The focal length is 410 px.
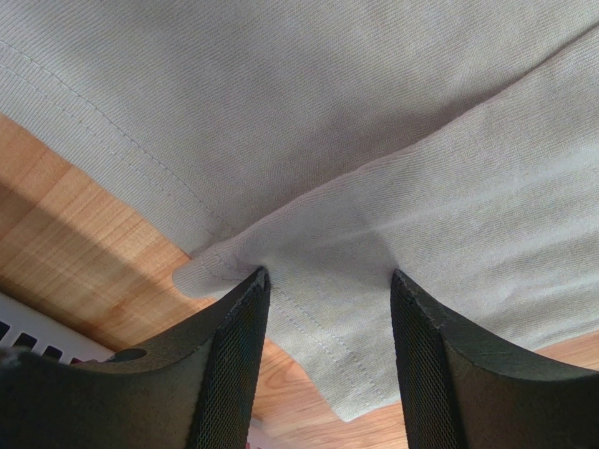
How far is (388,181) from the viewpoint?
0.121m

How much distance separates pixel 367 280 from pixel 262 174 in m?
0.056

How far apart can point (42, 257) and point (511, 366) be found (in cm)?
16.7

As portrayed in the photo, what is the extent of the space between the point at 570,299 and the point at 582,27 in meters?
0.099

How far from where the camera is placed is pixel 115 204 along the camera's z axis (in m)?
0.141

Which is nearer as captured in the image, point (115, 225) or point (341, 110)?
point (341, 110)

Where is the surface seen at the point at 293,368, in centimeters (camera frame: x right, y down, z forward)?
(-0.2, 7.1, 19.8)

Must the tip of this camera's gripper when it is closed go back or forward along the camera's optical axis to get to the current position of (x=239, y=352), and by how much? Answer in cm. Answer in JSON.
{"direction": "back", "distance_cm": 4.9}

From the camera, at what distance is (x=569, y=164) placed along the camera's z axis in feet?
0.360

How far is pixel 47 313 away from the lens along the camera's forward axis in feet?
0.610

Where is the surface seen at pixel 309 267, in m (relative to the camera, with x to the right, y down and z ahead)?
(0.004, 0.016, 0.148)

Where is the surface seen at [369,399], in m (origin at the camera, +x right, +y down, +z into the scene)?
(0.034, 0.086, 0.195)

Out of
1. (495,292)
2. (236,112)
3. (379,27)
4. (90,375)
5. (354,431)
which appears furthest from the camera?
(354,431)

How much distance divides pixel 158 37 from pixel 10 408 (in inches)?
3.73

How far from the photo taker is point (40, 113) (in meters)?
0.124

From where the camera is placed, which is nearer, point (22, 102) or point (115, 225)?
point (22, 102)

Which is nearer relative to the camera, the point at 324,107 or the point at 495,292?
the point at 324,107

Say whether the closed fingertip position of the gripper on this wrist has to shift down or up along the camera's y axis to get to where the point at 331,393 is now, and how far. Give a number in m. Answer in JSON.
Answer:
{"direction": "down", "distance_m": 0.062}

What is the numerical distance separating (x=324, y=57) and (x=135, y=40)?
0.161 feet

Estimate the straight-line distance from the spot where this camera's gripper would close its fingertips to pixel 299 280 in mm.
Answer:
12

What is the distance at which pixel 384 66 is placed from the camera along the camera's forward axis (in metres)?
0.101

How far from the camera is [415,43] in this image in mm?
97

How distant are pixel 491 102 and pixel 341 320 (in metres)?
0.101

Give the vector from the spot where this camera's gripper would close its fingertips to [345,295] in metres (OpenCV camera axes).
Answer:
(0.007, 0.007, 0.007)

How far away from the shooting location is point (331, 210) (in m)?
0.131

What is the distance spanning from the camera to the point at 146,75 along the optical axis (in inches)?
4.46

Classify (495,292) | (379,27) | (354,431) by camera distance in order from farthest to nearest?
(354,431) > (495,292) > (379,27)
